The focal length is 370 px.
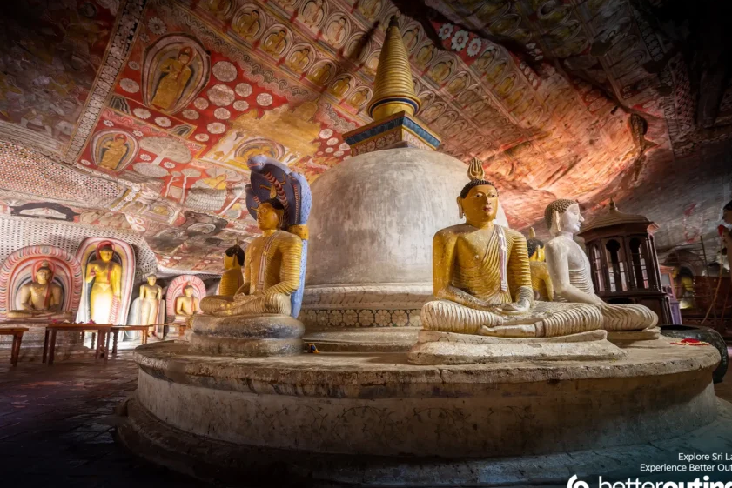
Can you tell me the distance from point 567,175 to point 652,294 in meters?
4.84

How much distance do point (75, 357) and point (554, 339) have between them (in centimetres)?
843

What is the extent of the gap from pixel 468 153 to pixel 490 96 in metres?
1.81

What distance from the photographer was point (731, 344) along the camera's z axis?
943 centimetres

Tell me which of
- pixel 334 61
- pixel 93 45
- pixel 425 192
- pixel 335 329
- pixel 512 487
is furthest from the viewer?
pixel 334 61

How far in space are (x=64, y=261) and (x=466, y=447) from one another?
10125 mm

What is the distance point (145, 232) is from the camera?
31.9 feet

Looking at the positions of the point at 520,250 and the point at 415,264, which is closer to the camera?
the point at 520,250

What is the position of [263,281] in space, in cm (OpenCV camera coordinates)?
(-79, 29, 274)

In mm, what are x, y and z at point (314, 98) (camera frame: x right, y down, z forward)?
(-1078, -2952, 7534)

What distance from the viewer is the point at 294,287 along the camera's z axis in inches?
104

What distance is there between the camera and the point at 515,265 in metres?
2.54

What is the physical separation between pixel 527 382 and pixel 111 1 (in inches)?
263

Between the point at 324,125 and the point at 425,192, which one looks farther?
the point at 324,125

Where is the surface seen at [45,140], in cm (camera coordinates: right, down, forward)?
(-602, -194, 648)

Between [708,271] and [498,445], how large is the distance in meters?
20.8

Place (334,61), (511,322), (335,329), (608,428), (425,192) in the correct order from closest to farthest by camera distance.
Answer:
(608,428), (511,322), (335,329), (425,192), (334,61)

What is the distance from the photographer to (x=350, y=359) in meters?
2.15

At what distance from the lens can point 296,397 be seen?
1.64 metres

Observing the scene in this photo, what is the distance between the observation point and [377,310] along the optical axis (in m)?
3.10

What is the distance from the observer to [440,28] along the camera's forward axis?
704 cm

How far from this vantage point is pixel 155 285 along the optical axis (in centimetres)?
1082

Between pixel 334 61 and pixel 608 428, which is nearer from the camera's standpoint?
pixel 608 428
